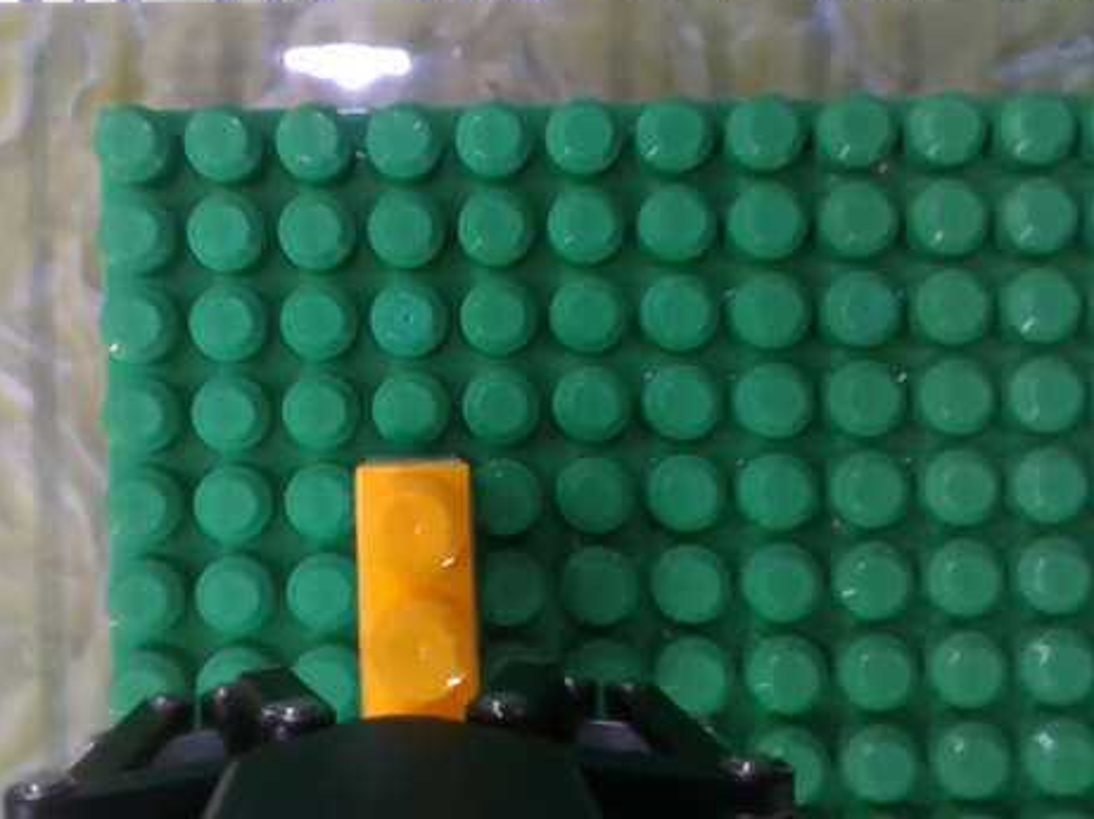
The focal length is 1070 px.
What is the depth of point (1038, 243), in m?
0.38
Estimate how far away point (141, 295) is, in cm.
37.2
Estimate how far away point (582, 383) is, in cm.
37.2
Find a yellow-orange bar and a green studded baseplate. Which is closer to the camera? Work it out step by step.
Yellow-orange bar: at (416, 556), depth: about 27.9 cm
Green studded baseplate: at (762, 321), depth: about 37.5 cm
Compare the depths: 27.9 < 37.5
Closer: yellow-orange bar
